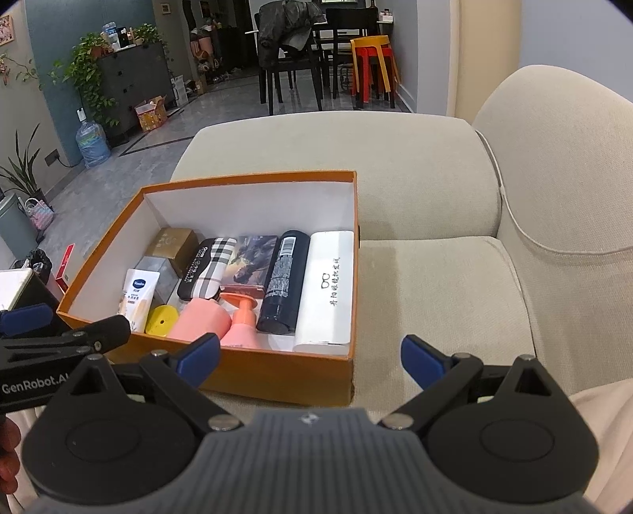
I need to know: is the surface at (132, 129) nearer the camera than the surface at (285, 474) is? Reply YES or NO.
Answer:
NO
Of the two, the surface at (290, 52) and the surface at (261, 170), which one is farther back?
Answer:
surface at (290, 52)
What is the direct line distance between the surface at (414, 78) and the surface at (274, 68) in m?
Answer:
0.94
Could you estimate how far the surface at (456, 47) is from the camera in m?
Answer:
1.13
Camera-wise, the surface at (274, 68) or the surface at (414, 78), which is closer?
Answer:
surface at (414, 78)
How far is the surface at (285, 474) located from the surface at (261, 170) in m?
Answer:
0.44
